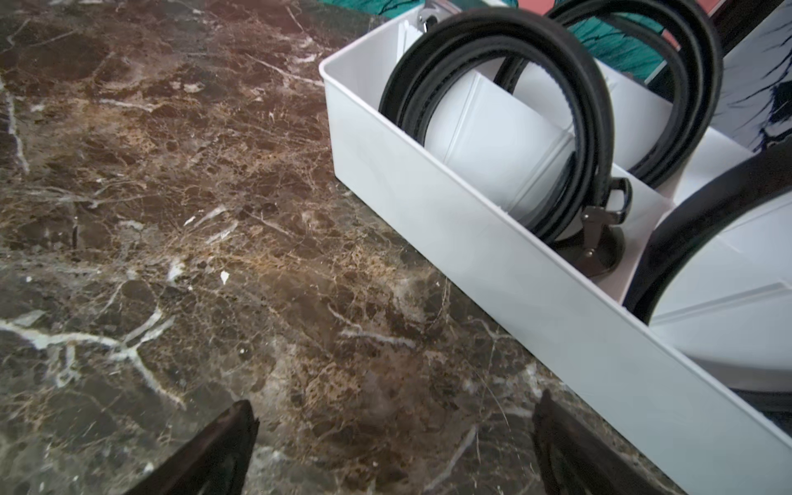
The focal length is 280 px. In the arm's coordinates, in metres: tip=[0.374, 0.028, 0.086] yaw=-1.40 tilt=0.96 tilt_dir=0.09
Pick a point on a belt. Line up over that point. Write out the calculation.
Belt: pixel (697, 62)
Going straight down, the gripper lands at: (377, 412)
Error right in the image ≈ 0.167 m
Error up in the image ≈ 0.163 m
Image right, in the arm's axes = (cos(yaw), sin(yaw)) = (cos(-1.40), sin(-1.40)) = (0.170, -0.985)
Image up, in the arm's axes = (-sin(yaw), cos(yaw)) = (0.985, 0.170)
Move = error right × image right + error up × image up = 0.167 × (0.170, -0.985) + 0.163 × (0.985, 0.170) = (0.189, -0.137) m
Target = tip + move = (0.374, 0.028) + (0.189, -0.137) = (0.563, -0.109) m
Length of the move = √(0.189² + (-0.137)²) = 0.233 m
Lined up already (within 0.02 m)? 0.233 ≥ 0.02, so no
